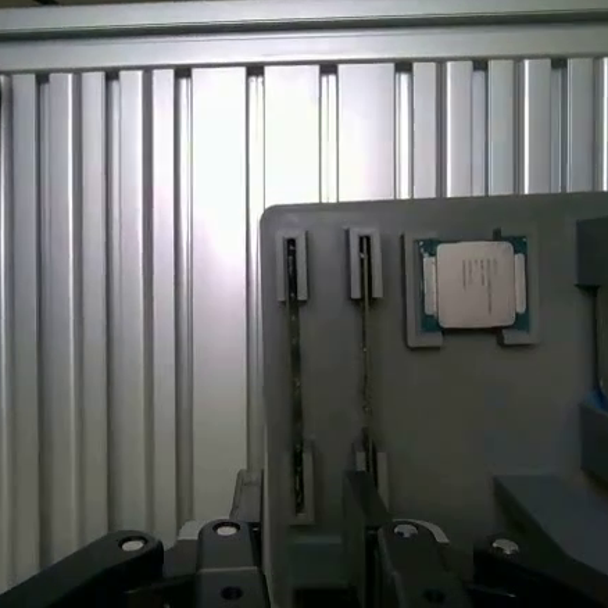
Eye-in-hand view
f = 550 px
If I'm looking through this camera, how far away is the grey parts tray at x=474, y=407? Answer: 28.0 cm
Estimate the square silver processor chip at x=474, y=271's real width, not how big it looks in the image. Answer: 3.9 cm
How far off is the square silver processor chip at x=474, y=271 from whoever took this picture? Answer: 26.7 cm
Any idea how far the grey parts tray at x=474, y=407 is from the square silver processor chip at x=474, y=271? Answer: 7.1 cm
